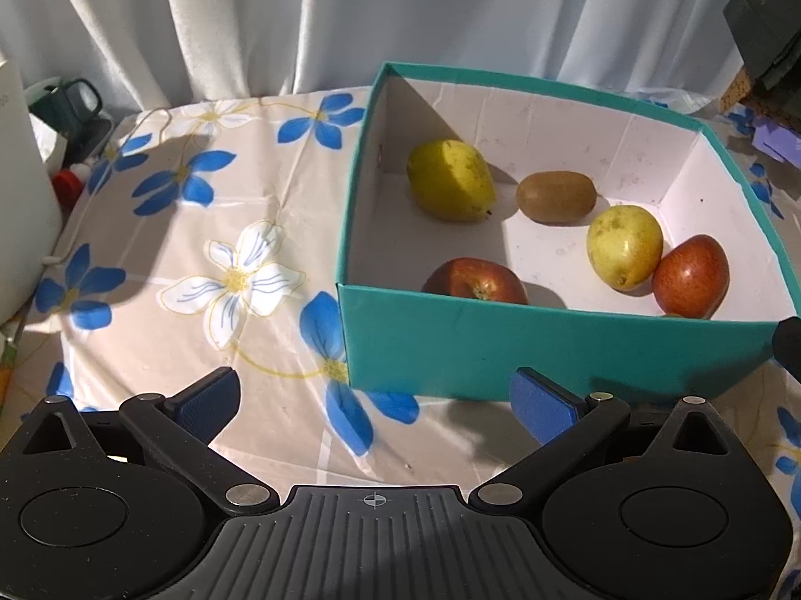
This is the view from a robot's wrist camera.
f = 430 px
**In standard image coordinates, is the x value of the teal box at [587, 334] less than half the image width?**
no

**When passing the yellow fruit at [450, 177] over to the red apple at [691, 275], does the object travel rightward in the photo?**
yes

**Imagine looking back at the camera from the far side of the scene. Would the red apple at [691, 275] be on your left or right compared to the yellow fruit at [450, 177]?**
left

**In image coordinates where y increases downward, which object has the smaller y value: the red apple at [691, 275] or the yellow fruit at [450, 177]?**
the yellow fruit

